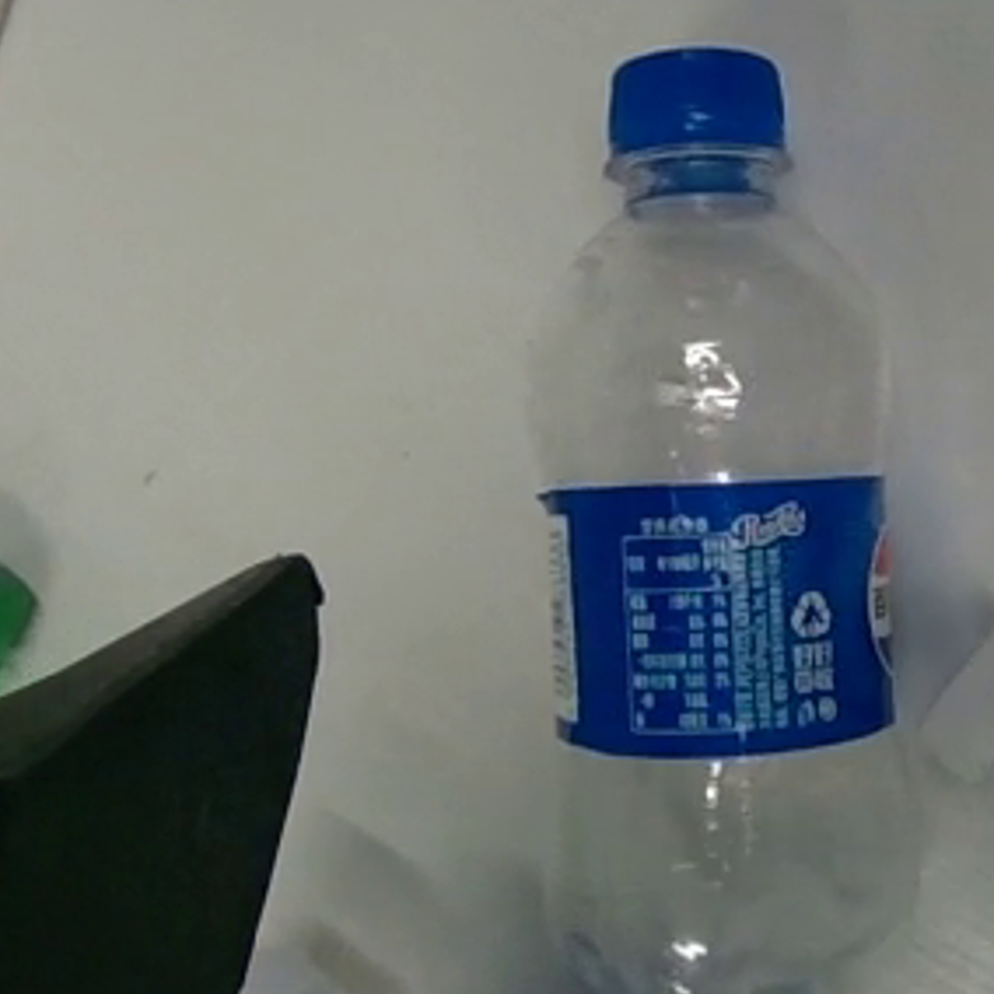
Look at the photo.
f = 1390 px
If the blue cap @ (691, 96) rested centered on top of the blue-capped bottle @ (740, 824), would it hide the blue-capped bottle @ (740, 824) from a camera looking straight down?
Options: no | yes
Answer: no
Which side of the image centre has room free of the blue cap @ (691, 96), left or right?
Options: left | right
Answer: left
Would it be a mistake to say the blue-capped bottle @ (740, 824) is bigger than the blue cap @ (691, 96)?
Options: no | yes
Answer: no
